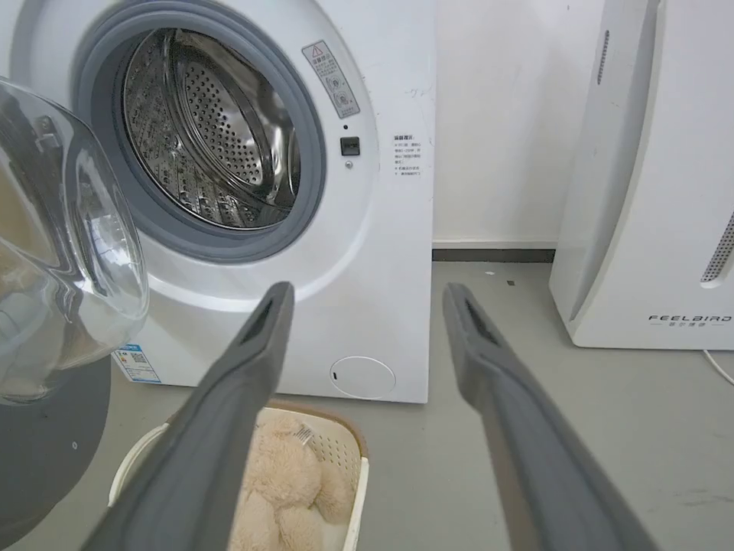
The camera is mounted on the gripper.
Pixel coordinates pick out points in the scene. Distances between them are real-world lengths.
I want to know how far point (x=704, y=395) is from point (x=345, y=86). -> 81.0cm
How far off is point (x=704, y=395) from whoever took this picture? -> 67.2cm
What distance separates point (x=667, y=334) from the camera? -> 72.2cm
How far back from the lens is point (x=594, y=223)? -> 66.4cm
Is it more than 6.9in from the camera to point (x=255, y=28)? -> Yes
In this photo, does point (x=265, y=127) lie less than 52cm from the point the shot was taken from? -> No
